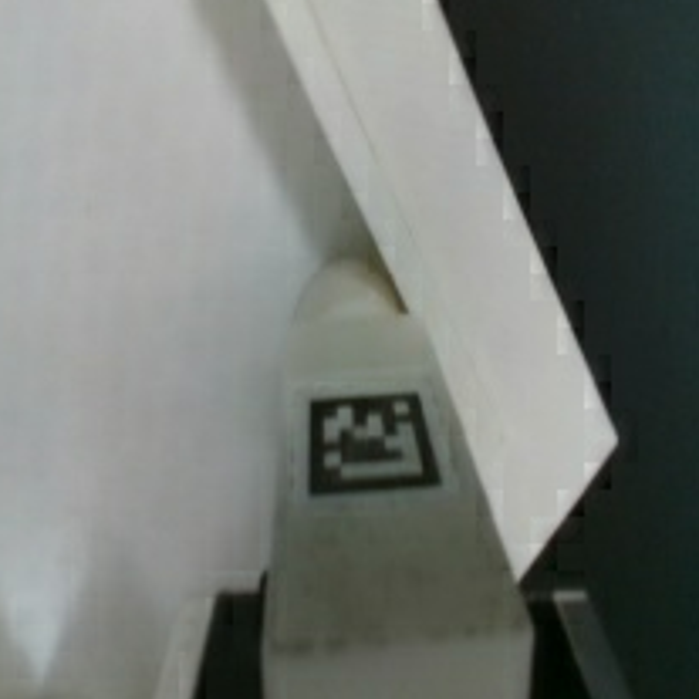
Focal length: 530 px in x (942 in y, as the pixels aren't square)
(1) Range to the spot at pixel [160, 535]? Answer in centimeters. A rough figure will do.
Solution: 16 cm
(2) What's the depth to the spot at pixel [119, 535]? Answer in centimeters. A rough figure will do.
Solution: 16 cm
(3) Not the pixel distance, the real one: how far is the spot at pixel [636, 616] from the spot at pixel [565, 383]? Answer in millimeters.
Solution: 75 mm
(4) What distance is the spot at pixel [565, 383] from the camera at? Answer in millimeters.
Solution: 128 mm
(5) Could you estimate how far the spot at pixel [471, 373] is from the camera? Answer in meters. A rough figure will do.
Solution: 0.13 m
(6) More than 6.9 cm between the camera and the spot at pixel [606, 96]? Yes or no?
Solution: yes
